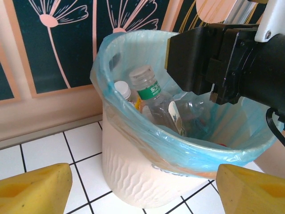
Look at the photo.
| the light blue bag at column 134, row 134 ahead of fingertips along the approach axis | 89 mm |
